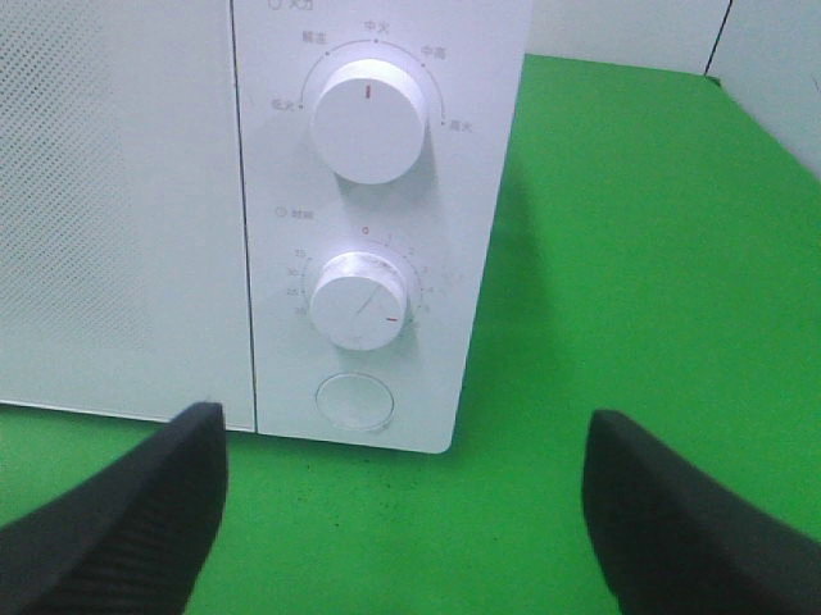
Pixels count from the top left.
Question: Which way is the round button from the fingertips, left or right, and how far in centimetres?
Answer: left 2.2 centimeters

Question: What is the forward (approach-axis) distance from the jaw tips to the round button in centimetres?
Answer: about 15.0 centimeters

